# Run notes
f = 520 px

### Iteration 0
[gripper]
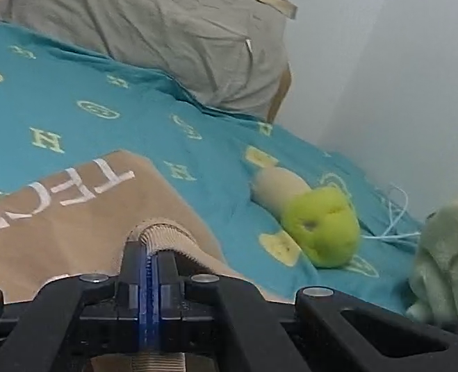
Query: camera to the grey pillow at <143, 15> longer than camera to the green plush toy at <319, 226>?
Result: yep

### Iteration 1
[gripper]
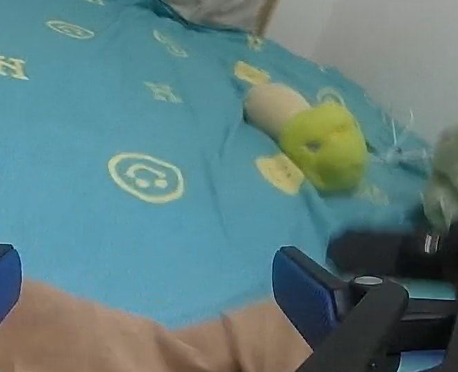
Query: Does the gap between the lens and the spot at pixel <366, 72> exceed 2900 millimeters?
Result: nope
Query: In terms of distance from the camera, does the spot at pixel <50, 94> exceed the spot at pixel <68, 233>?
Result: yep
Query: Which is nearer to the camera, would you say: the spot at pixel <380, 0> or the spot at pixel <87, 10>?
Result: the spot at pixel <87, 10>
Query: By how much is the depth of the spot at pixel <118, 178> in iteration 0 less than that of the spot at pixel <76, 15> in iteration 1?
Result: 376 millimeters
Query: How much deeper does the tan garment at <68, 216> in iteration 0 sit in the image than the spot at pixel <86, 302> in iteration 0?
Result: about 253 millimeters
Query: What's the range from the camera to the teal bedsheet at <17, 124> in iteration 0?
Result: about 628 millimeters
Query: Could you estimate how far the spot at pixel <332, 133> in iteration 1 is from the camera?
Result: about 623 millimeters
